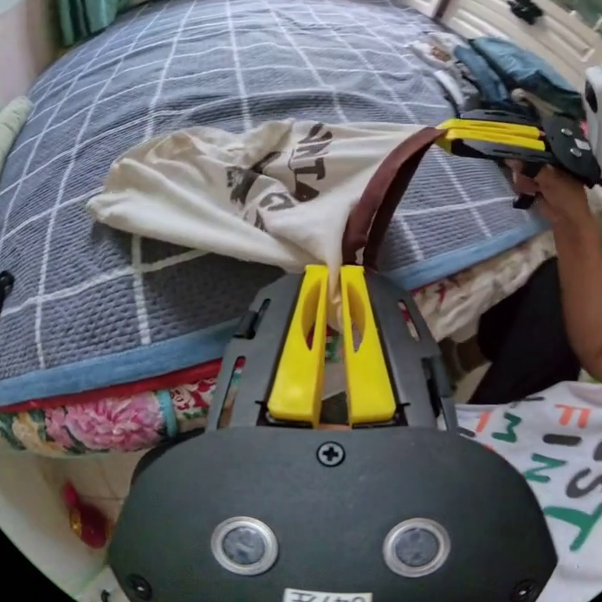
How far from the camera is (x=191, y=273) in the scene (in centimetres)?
25.4

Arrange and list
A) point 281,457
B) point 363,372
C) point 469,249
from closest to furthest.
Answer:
point 281,457 → point 363,372 → point 469,249

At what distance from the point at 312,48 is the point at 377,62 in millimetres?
187

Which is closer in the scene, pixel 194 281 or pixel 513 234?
pixel 194 281

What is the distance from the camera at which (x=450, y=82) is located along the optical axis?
38.5cm

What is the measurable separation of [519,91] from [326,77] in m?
0.416

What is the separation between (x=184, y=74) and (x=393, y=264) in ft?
1.886

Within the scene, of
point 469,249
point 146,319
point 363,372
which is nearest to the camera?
point 363,372

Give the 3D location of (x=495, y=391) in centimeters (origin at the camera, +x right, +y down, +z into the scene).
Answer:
(32.2, 17.0, 32.0)

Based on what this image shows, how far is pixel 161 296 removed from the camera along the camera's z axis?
243 millimetres

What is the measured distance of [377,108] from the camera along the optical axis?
0.372m

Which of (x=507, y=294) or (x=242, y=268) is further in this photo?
(x=507, y=294)

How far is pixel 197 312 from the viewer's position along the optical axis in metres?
0.245

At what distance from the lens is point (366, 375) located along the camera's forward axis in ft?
0.241

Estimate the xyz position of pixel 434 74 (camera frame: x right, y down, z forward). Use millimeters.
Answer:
(373, -655, 433)

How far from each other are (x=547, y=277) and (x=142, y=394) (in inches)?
25.10

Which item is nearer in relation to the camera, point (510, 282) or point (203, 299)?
point (203, 299)

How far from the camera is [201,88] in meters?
0.333

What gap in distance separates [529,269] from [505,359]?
0.179 meters

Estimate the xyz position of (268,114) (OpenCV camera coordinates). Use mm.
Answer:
(-66, -309, 334)

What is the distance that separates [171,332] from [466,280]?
388 mm

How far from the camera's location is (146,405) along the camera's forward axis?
0.221 m

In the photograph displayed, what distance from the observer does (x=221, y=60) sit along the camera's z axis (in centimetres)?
36.6
